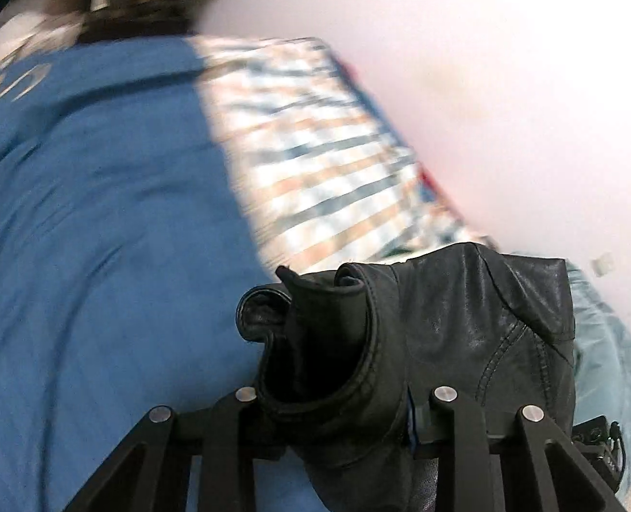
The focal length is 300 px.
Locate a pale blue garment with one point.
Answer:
[616, 367]

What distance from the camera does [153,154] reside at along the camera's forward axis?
0.368 m

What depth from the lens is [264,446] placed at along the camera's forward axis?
0.233 feet

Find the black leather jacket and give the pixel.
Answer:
[439, 342]

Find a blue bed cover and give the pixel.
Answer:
[76, 241]

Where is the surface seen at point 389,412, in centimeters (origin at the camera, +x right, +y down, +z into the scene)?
(2.2, 4.9, 8.1)

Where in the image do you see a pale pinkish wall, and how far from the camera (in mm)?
(535,93), 578 mm

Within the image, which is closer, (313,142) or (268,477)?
(268,477)

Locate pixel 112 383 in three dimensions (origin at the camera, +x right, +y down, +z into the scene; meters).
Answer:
(-0.216, 0.130, 0.235)

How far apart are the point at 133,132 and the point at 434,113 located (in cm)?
81.4

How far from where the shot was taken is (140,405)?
243mm

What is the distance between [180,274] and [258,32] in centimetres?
118.6

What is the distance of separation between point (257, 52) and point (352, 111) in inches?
12.33

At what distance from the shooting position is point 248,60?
1.900 feet

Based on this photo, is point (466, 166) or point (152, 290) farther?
point (466, 166)

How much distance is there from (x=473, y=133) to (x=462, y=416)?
90.7 cm

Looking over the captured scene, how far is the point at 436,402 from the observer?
0.072m

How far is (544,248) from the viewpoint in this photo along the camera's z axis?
0.735m

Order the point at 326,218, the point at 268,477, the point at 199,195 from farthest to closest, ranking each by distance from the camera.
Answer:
the point at 326,218, the point at 199,195, the point at 268,477

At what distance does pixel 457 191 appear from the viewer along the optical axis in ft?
2.778

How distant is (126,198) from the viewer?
321mm
